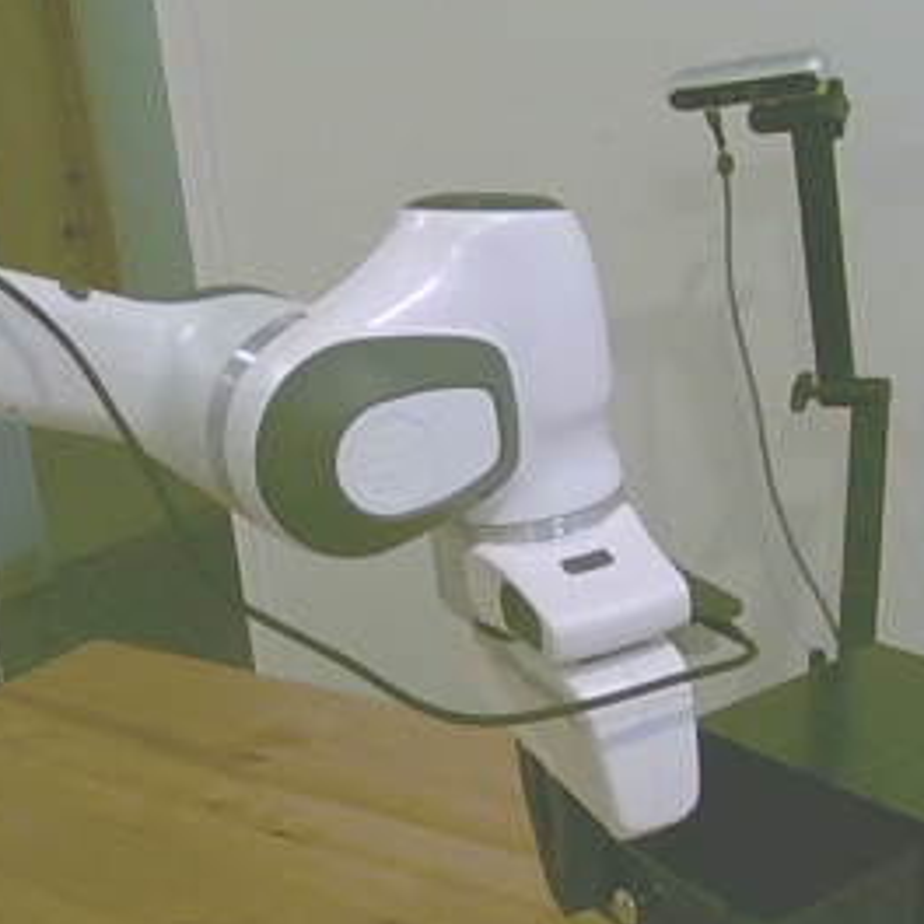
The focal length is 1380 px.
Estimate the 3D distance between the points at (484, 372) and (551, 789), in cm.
22.4
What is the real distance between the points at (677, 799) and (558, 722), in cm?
6.1
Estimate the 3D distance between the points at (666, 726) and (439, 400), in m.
0.16
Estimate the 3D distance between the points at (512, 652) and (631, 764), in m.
0.10
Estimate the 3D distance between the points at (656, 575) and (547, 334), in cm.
10.6
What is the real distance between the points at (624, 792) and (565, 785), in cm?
8.7
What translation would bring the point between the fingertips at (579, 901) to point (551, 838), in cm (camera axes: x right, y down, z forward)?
-1.7, -3.6, -1.8
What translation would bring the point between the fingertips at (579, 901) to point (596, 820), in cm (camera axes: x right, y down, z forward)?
0.2, -4.7, -3.1
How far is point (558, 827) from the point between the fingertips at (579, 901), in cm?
5.6
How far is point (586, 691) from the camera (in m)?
0.54
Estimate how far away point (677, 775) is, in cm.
55.2
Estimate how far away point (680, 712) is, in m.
0.55
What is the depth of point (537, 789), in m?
0.66
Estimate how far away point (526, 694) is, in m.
0.62
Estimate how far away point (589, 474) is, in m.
0.57
